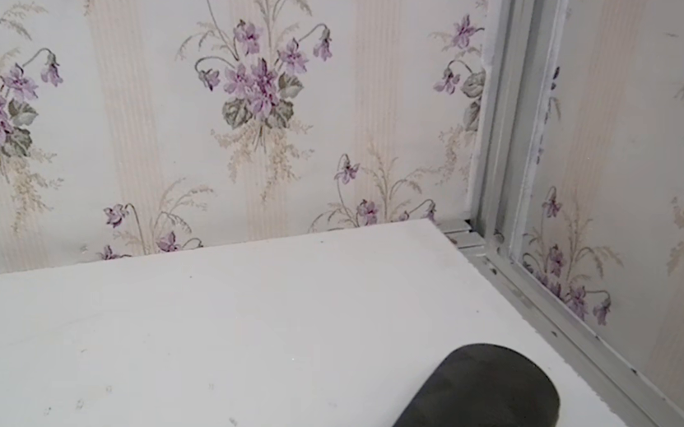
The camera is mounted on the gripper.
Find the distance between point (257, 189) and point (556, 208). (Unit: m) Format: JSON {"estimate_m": 0.259}
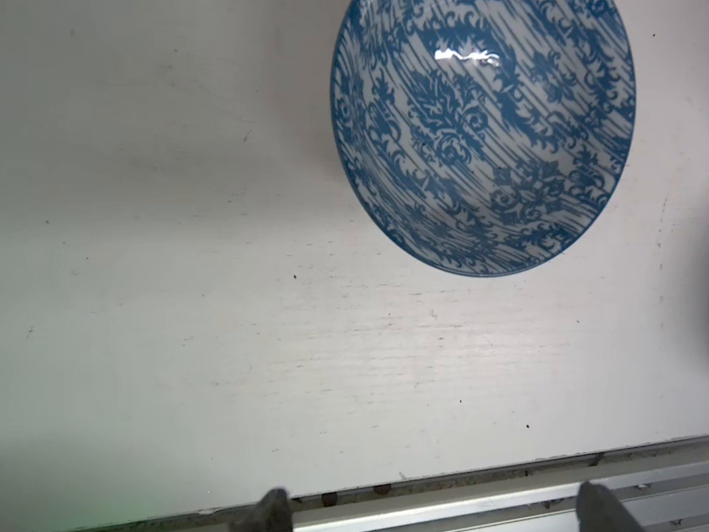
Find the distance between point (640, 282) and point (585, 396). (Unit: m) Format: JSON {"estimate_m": 0.070}
